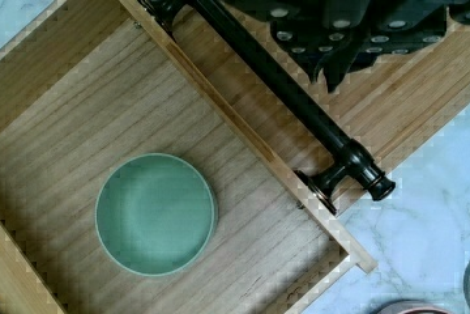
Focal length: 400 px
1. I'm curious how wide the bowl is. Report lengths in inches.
The estimated width of the bowl is 4.5 in.
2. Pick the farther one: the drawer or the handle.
Checking the drawer against the handle, the farther from the camera turns out to be the drawer.
